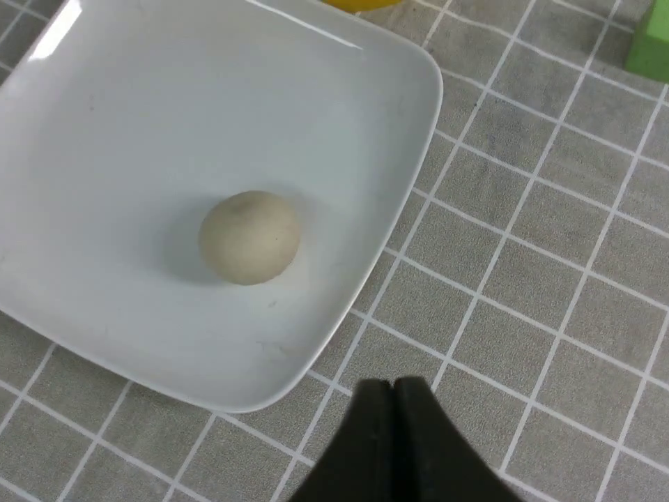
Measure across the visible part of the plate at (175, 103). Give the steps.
Actual size ≈ 23.7 cm
Edge pixels: (10, 76), (373, 266)
Size in the image = √((373 - 10)² + (266 - 76)²) = 410 px
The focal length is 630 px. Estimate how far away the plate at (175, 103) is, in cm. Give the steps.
Depth = focal length · actual size / size in the image = 630 · 23.7 / 410 = 36.4 cm
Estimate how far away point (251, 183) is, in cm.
36.2
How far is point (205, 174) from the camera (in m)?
0.36
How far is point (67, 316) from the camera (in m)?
0.34
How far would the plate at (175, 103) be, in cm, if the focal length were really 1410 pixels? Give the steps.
Depth = focal length · actual size / size in the image = 1410 · 23.7 / 410 = 81.5 cm
